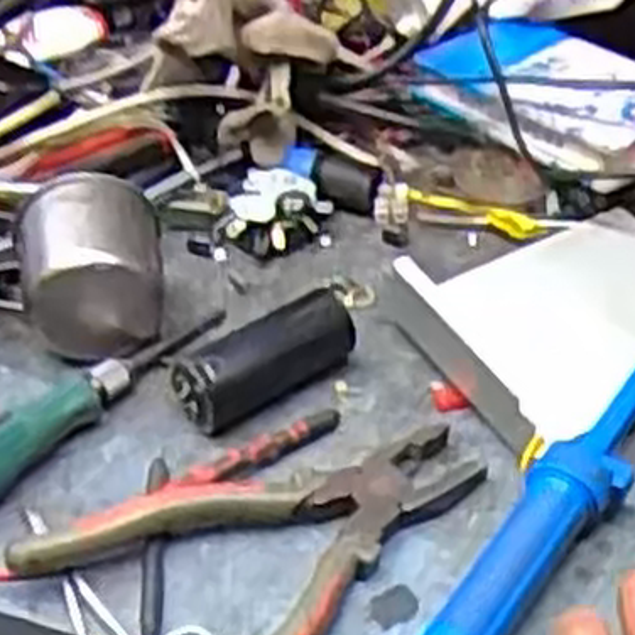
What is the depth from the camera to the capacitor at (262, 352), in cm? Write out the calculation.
Edges: (181, 407), (349, 312)
Physical size across the line of sight ~ 9.0 cm
Apparent size = sqrt((349 - 181)**2 + (407 - 312)**2) = 193 px
Focal length ~ 1310 px
Distance from the camera = focal length * physical size / apparent size = 1310 * 9.0 / 193 = 61.1 cm
